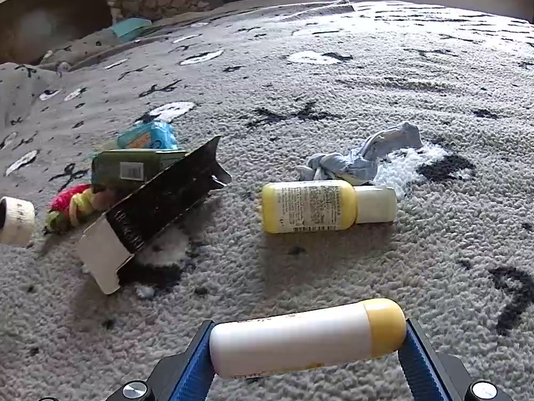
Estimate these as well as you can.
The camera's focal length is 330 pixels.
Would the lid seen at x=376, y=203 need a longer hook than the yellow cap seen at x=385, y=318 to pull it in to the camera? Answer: Yes
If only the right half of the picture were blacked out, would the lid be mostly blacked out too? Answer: Yes
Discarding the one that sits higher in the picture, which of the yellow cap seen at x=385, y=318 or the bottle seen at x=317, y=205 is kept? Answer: The yellow cap
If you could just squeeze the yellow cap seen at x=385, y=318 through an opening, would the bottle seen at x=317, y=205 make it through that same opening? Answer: No
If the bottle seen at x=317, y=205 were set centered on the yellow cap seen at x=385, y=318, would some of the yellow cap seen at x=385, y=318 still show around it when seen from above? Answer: No
